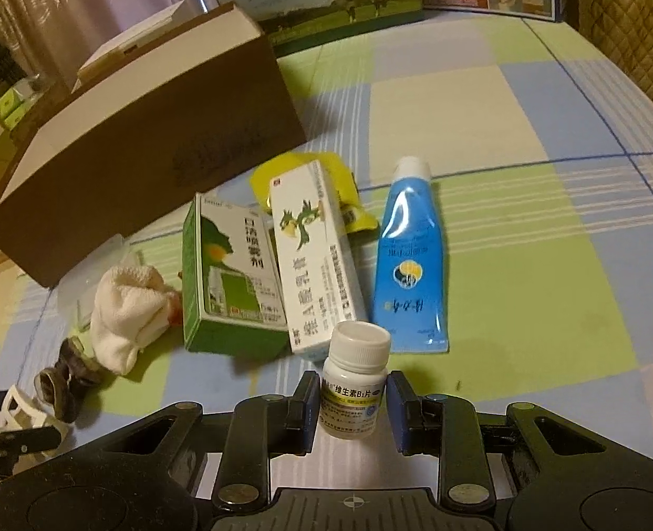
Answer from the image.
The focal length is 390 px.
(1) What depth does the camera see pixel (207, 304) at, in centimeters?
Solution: about 20 cm
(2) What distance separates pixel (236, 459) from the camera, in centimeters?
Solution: about 7 cm
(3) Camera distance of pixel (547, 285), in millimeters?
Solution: about 207 mm
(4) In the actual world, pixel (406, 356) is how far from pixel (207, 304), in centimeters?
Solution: about 11 cm
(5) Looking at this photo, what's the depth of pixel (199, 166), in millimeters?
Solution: about 344 mm
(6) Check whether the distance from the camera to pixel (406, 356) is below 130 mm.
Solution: no
